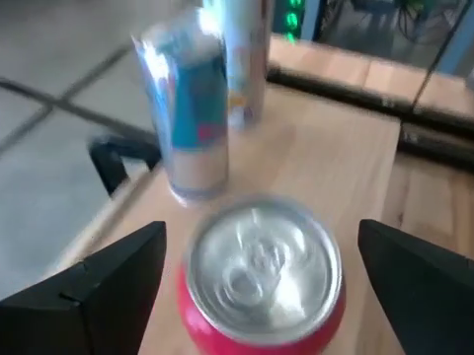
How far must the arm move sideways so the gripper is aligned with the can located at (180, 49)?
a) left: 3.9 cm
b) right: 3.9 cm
a

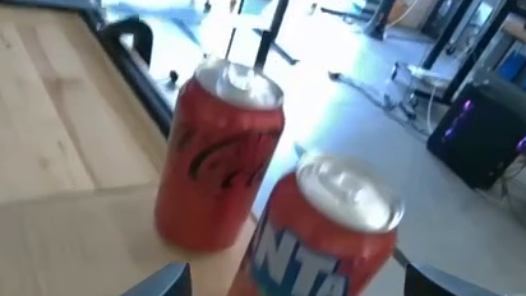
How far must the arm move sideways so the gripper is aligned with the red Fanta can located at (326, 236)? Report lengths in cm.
Right: 1.3 cm.

